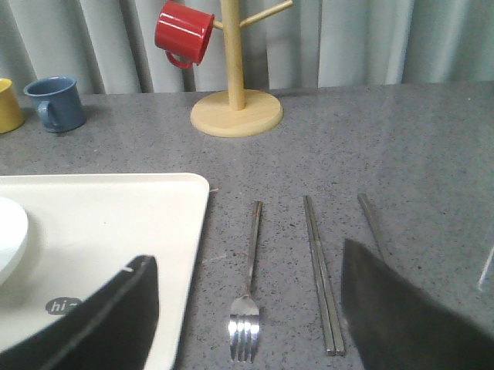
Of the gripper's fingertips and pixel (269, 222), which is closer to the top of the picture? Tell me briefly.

Pixel (269, 222) is closer to the top edge than the gripper's fingertips.

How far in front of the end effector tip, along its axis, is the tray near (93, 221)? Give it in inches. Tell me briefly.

Close to 11.1 inches.

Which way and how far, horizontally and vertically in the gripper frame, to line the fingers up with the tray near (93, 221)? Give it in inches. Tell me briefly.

The gripper should go 6.8 inches left and 5.0 inches down.

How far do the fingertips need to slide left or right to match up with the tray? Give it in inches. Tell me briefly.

6.8 inches left.

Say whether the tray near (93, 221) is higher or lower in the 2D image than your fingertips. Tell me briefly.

In the 2D image, the tray near (93, 221) appears higher than the fingertips.

